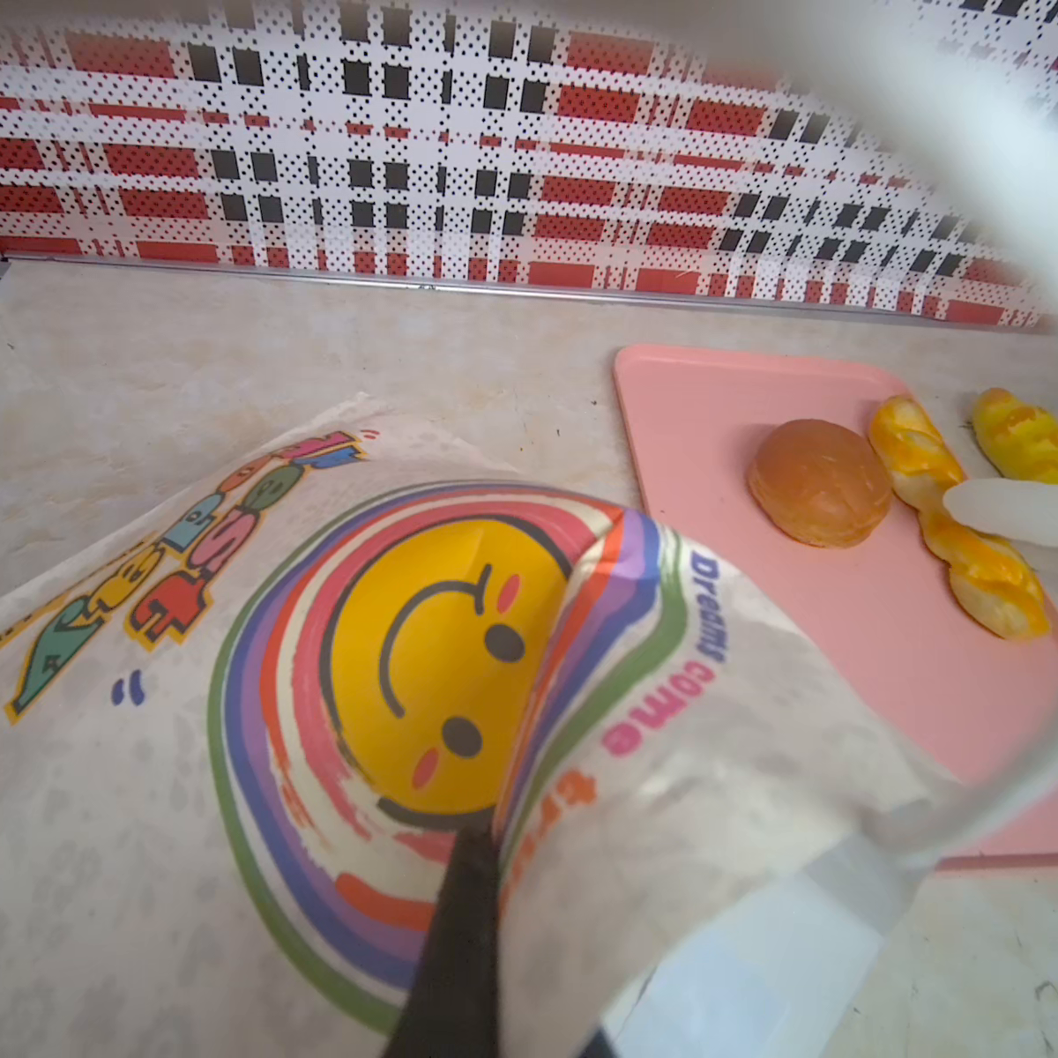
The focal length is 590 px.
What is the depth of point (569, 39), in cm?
45.8
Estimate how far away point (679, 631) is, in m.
0.097
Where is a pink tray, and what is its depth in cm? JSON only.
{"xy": [968, 689], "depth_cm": 36.3}
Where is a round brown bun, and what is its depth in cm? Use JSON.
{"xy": [815, 472], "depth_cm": 39.9}
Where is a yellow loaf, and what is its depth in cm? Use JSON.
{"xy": [991, 578], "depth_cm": 38.6}
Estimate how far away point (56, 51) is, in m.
0.424
